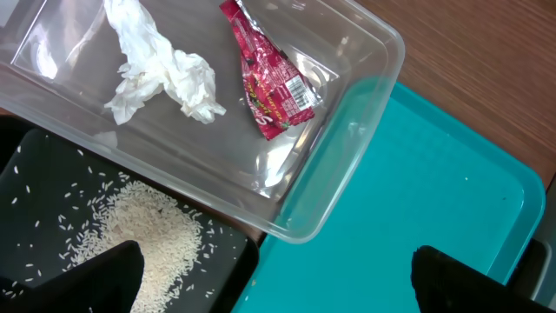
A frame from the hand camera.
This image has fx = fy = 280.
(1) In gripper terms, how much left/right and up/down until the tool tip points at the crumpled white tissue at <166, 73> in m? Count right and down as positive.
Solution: [-0.098, -0.030]
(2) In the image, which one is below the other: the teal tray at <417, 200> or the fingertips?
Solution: the fingertips
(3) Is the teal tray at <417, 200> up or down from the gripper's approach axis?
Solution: down
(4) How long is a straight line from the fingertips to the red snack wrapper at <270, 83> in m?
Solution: 0.215
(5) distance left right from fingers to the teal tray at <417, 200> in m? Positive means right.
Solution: 0.172
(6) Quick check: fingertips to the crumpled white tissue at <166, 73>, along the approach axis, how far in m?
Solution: 0.182
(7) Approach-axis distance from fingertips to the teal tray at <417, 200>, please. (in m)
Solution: 0.218
